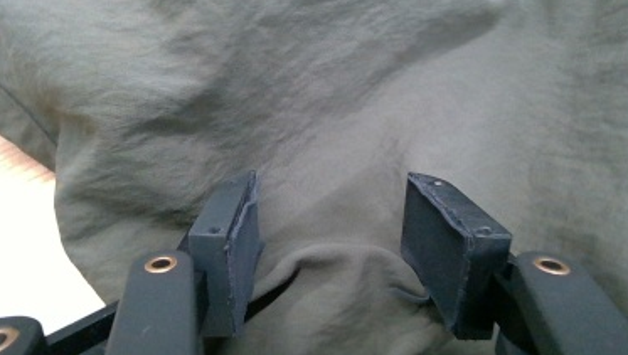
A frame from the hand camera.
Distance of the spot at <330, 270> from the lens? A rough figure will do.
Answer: Close to 12cm.
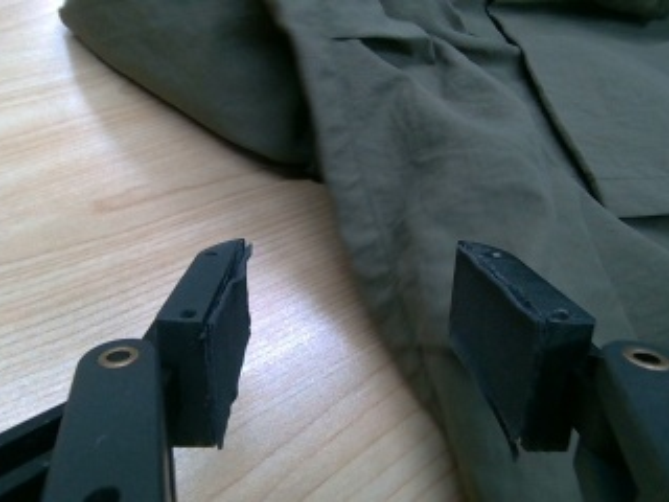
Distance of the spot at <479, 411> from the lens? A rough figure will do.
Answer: Close to 12cm.
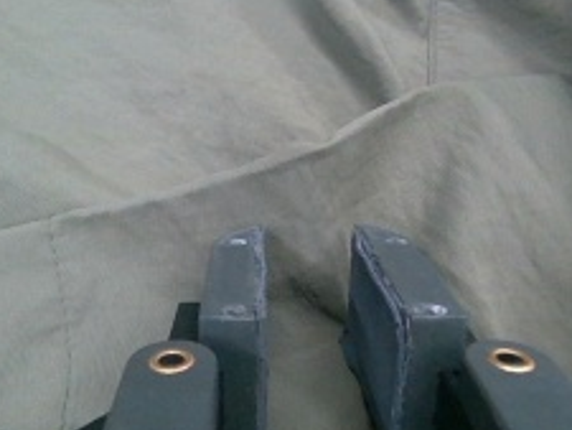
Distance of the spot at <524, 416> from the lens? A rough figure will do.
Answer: Close to 6cm.
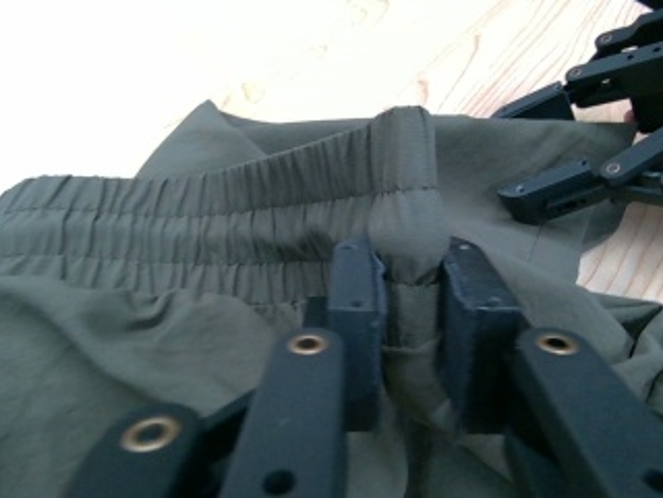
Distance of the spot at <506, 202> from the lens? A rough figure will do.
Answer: Close to 20cm.
